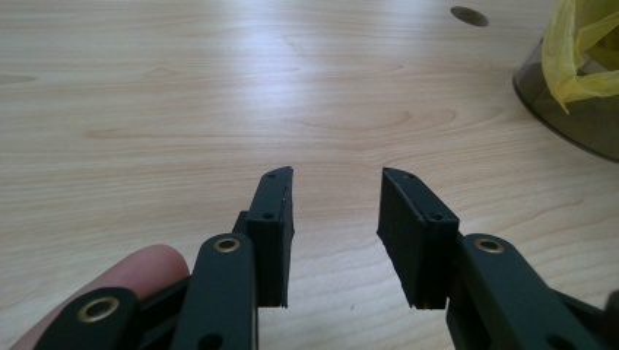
Query: How far does point column 409, row 24 lie from the point of view of this shot (cm)?
Result: about 34.9 cm
Query: Depth estimate for point column 243, row 22, please. Use cm.
Result: about 29.2 cm
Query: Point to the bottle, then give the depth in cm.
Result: not in the image
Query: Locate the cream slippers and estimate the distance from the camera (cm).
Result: no cream slippers in this image
